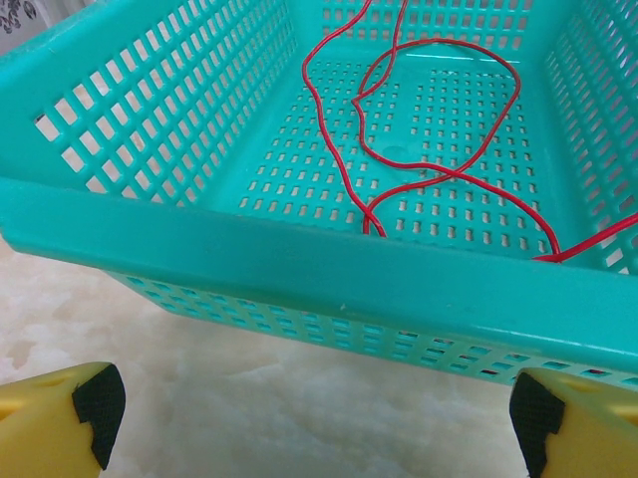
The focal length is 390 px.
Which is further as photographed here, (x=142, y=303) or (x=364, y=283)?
(x=142, y=303)

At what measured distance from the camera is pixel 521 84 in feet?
1.00

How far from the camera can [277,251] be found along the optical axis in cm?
9.0

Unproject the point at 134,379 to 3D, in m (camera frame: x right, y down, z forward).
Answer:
(-0.075, 0.058, 0.164)

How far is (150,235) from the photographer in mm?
95

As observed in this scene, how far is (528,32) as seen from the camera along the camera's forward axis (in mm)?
310

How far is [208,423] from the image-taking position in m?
0.15

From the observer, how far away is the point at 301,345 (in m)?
0.17

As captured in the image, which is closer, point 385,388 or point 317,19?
point 385,388

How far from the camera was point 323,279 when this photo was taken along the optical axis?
86mm

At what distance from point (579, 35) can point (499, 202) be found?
5.78 inches

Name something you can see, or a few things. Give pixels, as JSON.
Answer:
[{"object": "thin red cable", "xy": [449, 176]}]

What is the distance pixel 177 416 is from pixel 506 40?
35.6 cm

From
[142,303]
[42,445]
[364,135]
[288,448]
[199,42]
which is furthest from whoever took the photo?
[364,135]

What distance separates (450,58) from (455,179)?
16.0 cm

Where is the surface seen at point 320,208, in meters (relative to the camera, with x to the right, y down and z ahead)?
(0.005, -0.019, 0.226)

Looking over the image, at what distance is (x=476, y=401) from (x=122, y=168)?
0.17m

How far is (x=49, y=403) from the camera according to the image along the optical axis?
71 millimetres
